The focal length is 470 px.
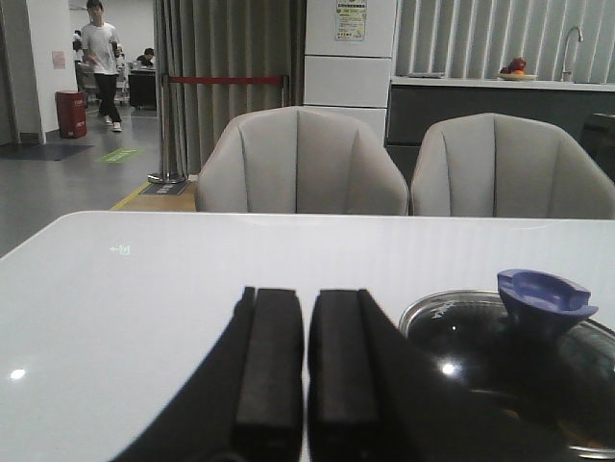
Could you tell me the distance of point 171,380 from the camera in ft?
1.370

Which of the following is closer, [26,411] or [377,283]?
[26,411]

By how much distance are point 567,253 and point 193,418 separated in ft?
2.629

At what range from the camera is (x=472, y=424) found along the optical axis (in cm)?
6.5

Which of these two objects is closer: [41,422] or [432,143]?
[41,422]

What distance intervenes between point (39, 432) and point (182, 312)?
19.2 cm

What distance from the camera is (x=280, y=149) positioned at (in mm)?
1155

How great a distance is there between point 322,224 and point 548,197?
654mm

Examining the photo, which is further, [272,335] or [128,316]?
[128,316]

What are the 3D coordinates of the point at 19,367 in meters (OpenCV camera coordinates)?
(-0.259, 0.141, 0.427)

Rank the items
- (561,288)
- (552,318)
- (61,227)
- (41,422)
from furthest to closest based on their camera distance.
(61,227)
(41,422)
(561,288)
(552,318)

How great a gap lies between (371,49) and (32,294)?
2.895 meters

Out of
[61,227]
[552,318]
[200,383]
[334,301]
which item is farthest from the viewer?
[61,227]

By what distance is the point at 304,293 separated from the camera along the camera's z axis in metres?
0.584

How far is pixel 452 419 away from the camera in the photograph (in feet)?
0.217

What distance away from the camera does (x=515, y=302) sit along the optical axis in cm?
28.8

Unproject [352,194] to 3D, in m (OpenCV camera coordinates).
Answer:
(0.106, -0.036, 1.136)

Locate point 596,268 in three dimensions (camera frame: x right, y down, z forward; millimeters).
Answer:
(422, 85, 697)

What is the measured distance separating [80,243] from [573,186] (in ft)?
3.476

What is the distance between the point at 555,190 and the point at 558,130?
0.516 feet

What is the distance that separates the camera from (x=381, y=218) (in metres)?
0.881

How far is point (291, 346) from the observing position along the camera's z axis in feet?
0.292

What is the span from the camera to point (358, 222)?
84.7 centimetres
